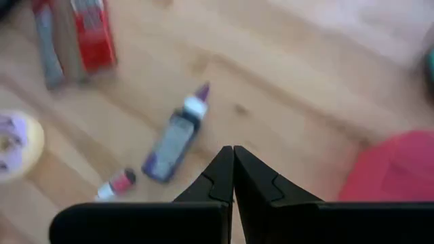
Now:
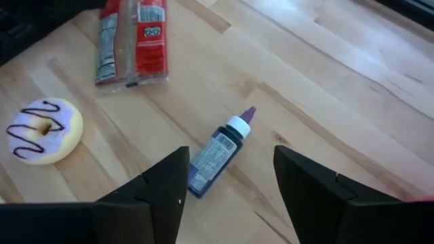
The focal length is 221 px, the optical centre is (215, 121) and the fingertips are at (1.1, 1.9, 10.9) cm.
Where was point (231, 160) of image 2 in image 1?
[193, 141]
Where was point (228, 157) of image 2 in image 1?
[188, 139]
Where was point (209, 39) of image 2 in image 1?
[155, 18]
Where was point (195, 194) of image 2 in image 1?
[160, 181]
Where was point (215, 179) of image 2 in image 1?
[181, 163]
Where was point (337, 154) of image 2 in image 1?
[297, 116]
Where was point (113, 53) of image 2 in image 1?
[56, 53]
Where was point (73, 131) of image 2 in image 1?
[34, 141]
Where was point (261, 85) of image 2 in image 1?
[215, 59]
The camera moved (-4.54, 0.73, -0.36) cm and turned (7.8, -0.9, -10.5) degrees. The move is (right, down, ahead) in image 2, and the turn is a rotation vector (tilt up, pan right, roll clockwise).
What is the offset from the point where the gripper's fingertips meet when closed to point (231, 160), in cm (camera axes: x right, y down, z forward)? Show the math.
In image 1: (193, 141)
Lens distortion: small
With the camera's turn undone = (193, 141) rotated by (-7.8, 0.9, 10.5) degrees = (190, 168)
Shift in x = 190 − 231 = -41 px
Pixels from centre = 190 − 215 = -25 px
Depth = (focal length × move right − pixels from centre × move ahead) / shift = (221 × (-4.54) − (-25) × (-0.36)) / (-41) = (-1003.34 − 9) / (-41) = -1012.34 / (-41) = 24.7 cm
Right of the camera = (x − centre x) × depth / focal length = (231 − 215) × 24.7 / 221 = 1.8 cm
Down from the camera = (y − centre y) × depth / focal length = (160 − 121) × 24.7 / 221 = 4.4 cm
From the fingertips = (right, down, depth) − fingertips = (1.8, 4.4, 24.7) − (1.1, 1.9, 10.9) = (0.7, 2.5, 13.8) cm
Would closing now pinch that exact spot? no
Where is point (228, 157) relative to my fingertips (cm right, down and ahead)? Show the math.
In image 1: (188, 139)
Lens distortion: small
With the camera's turn undone = (188, 139) rotated by (-7.8, 0.9, 10.5) degrees = (185, 165)
Shift in x = 185 − 228 = -43 px
Pixels from centre = 185 − 215 = -30 px
Depth = (focal length × move right − pixels from centre × move ahead) / shift = (221 × (-4.54) − (-30) × (-0.36)) / (-43) = (-1003.34 − 10.8) / (-43) = -1014.14 / (-43) = 23.6 cm
Right of the camera = (x − centre x) × depth / focal length = (228 − 215) × 23.6 / 221 = 1.4 cm
Down from the camera = (y − centre y) × depth / focal length = (157 − 121) × 23.6 / 221 = 3.8 cm
From the fingertips = (right, down, depth) − fingertips = (1.4, 3.8, 23.6) − (1.1, 1.9, 10.9) = (0.3, 1.9, 12.7) cm
Would closing now pinch that exact spot? no
